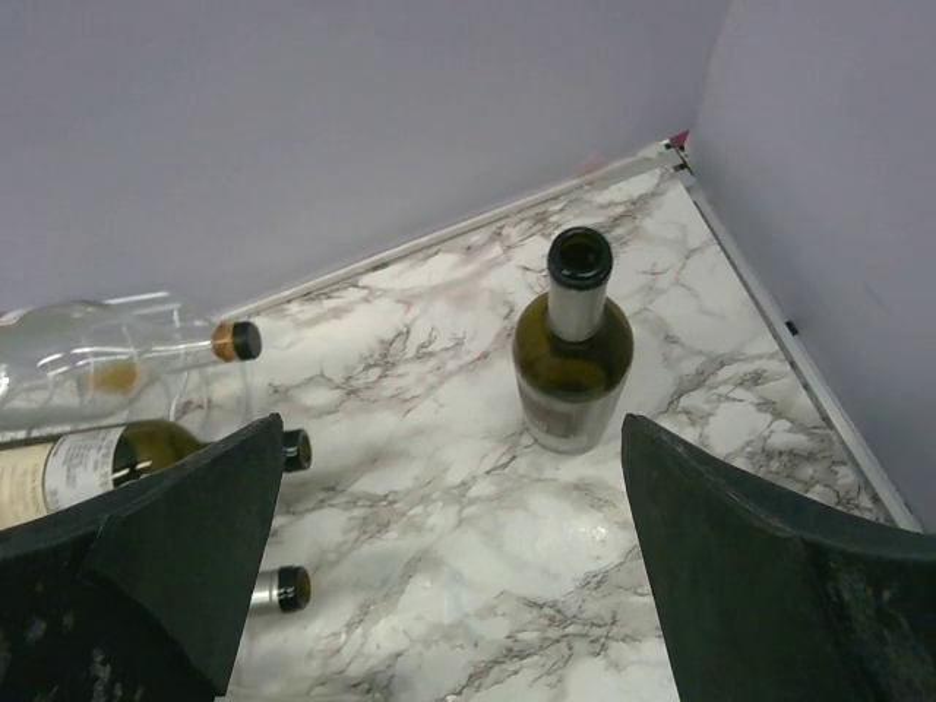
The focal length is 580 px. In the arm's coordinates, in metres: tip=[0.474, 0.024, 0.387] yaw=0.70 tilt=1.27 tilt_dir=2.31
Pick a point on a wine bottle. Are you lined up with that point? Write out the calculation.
Wine bottle: pixel (574, 337)
Going straight down, the gripper lands at: (526, 545)
Error right in the picture ≈ 0.041 m
Error up in the picture ≈ 0.084 m
Picture right, in the arm's axes = (cos(yaw), sin(yaw)) = (cos(0.70), sin(0.70)) = (0.765, 0.644)
Picture up, in the arm's axes = (-sin(yaw), cos(yaw)) = (-0.644, 0.765)
Move = error right * picture right + error up * picture up = 0.041 * (0.765, 0.644) + 0.084 * (-0.644, 0.765) = (-0.023, 0.091) m
New position = tip + move = (0.474, 0.024) + (-0.023, 0.091) = (0.451, 0.115) m
Distance to move = sqrt((-0.023)^2 + 0.091^2) = 0.094 m
Lined up (within 0.02 m)? 0.094 >= 0.02, so no
